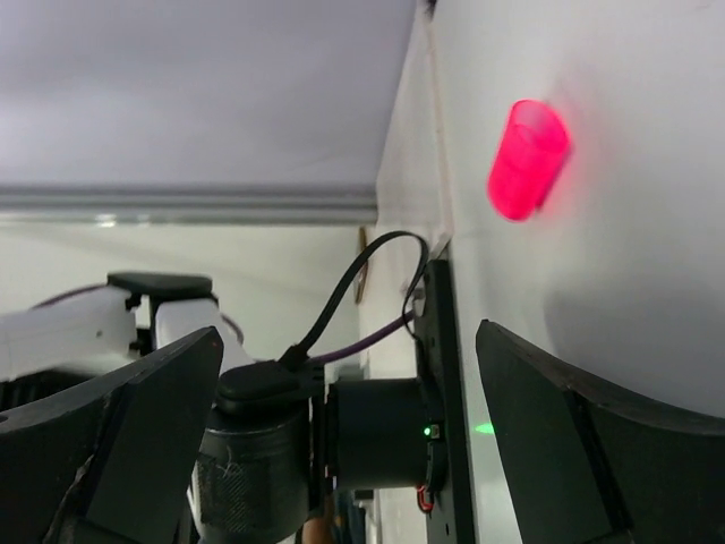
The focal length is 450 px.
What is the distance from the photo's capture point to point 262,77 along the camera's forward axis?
0.396m

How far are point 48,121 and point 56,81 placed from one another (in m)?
0.071

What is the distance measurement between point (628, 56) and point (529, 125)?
0.037 m

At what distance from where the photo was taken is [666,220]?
0.287ft

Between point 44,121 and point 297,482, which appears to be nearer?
point 297,482

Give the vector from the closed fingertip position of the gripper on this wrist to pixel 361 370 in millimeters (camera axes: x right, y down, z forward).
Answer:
(0, 149, 647)

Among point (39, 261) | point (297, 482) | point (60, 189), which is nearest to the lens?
point (297, 482)

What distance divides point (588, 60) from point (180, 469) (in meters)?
0.149

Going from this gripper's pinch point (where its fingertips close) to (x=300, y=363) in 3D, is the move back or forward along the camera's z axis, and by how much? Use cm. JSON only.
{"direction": "forward", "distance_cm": 9.8}

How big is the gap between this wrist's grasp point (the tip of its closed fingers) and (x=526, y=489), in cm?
6.9

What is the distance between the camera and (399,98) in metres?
0.397

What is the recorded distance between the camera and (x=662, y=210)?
8.9 centimetres

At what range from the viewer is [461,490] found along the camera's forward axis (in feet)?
0.727

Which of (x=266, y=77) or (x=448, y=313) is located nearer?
(x=448, y=313)

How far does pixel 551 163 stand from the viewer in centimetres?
13.1

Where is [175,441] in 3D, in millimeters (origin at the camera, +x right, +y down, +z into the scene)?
(-47, 41, 111)

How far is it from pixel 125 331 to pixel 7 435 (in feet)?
1.417

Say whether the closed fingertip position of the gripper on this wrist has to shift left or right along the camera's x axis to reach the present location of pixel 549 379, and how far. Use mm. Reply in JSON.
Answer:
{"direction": "right", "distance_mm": 44}

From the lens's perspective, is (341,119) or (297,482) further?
(341,119)

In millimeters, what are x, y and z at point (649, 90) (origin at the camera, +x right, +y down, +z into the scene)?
(59, -39, 92)

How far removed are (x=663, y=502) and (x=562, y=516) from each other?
3.3cm

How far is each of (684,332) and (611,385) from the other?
1.7 centimetres

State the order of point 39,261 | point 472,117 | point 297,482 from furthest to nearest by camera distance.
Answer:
point 39,261, point 297,482, point 472,117

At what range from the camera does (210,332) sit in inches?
5.44

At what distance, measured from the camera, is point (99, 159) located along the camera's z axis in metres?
0.507

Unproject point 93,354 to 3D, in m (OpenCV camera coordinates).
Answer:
(-0.263, 0.077, 0.431)

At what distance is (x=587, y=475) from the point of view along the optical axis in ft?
0.251
